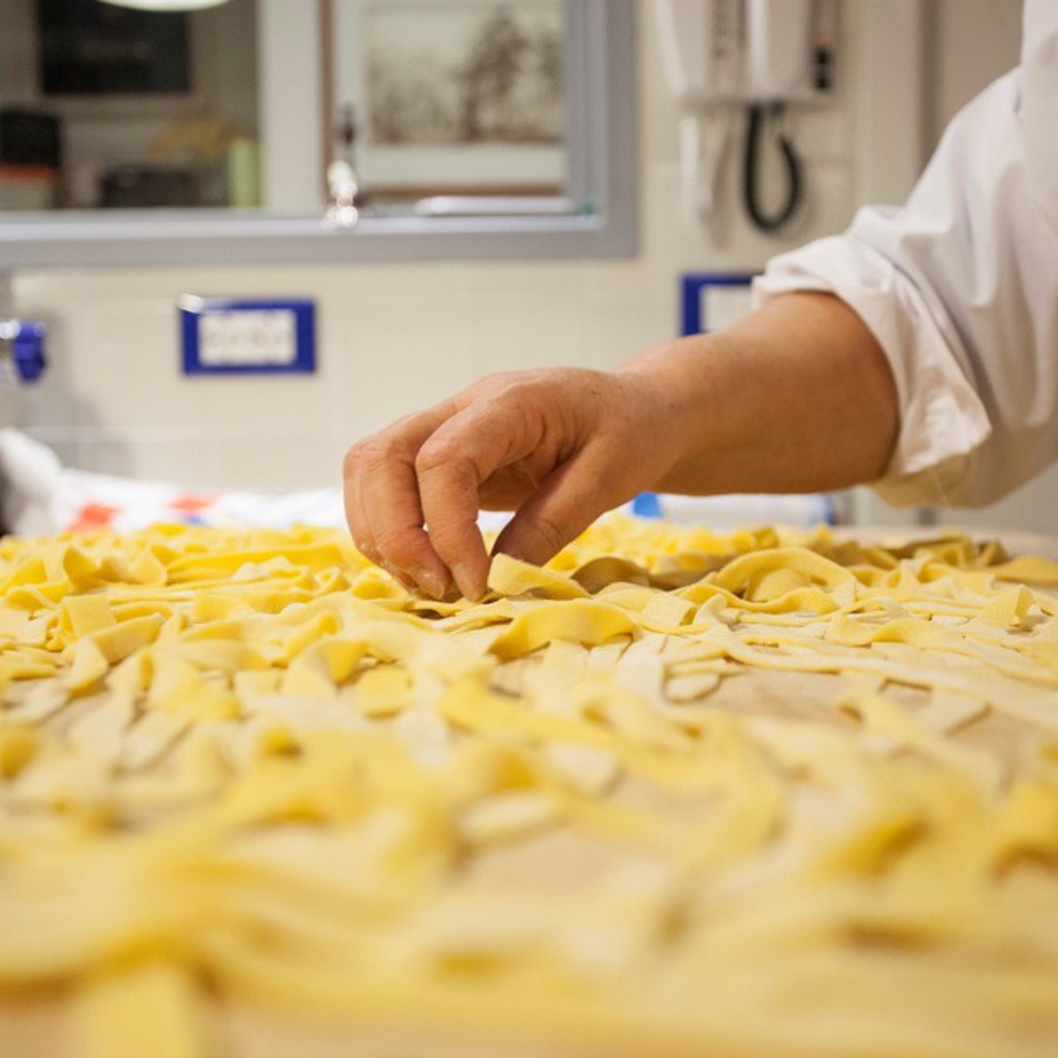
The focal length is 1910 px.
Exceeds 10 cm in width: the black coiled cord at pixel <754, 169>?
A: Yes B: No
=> B
